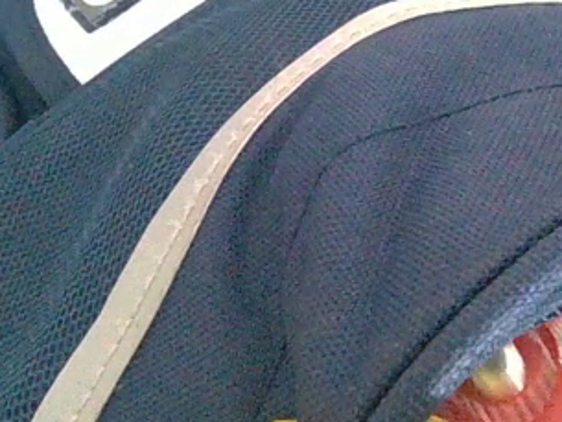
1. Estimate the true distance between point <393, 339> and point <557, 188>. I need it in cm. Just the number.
3
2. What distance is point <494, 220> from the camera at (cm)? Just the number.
8
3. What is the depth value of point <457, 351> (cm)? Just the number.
7
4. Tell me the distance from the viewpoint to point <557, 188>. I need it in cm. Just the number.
8
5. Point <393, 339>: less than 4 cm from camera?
no
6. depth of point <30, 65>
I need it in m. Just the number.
0.21
